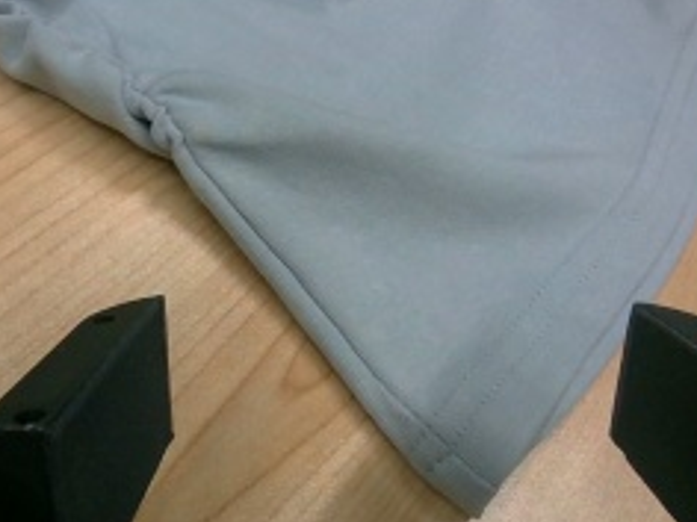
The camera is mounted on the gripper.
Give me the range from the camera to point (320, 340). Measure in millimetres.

129 millimetres, roughly.

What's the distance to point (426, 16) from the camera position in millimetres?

Depth: 186 millimetres.

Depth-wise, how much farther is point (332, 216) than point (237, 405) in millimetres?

Point (332, 216) is 27 millimetres farther back.

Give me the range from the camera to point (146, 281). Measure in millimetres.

It's 126 millimetres away.

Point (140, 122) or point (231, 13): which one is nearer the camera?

It looks like point (140, 122) is nearer.

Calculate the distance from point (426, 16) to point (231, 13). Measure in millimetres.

roughly 56 millimetres

